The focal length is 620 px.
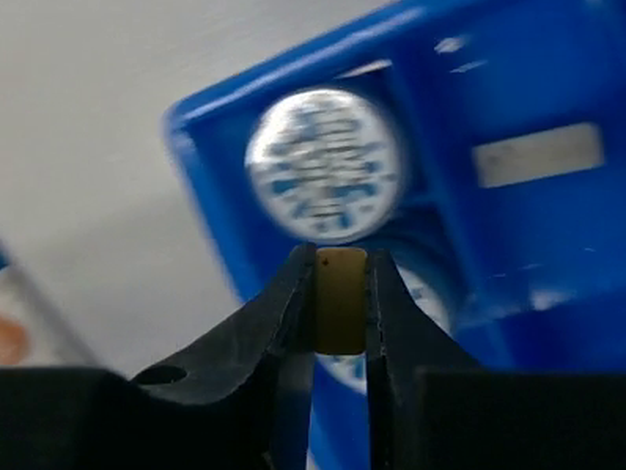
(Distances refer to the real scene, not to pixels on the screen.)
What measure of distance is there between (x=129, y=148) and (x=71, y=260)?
89 millimetres

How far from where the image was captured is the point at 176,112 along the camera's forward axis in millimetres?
246

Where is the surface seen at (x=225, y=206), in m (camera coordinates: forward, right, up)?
(0.255, -0.035, 0.012)

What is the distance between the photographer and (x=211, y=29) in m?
0.319

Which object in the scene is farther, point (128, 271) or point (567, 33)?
point (128, 271)

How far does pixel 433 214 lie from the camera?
26.5cm

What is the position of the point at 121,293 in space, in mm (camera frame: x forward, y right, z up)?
(394, -117, -35)

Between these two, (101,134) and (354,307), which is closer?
(354,307)

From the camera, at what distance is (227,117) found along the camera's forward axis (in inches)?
9.83

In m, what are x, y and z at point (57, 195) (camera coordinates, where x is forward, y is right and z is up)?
(0.389, -0.155, 0.025)

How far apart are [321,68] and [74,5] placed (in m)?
0.192

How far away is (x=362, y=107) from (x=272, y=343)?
15.3 centimetres

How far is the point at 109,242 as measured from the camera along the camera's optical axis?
1.266 feet

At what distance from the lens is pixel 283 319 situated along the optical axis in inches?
3.94

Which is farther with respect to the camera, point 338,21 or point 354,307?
point 338,21

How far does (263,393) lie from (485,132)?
0.234 m

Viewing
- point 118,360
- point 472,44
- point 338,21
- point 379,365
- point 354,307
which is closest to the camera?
point 379,365

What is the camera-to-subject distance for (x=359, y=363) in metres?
0.263

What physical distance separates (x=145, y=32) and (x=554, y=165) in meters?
0.224

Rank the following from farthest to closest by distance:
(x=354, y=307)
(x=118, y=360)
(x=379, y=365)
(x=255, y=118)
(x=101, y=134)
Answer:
1. (x=118, y=360)
2. (x=101, y=134)
3. (x=255, y=118)
4. (x=354, y=307)
5. (x=379, y=365)

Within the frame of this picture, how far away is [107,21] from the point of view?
340 mm

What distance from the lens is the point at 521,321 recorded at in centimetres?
30.4

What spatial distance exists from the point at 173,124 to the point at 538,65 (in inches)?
6.32
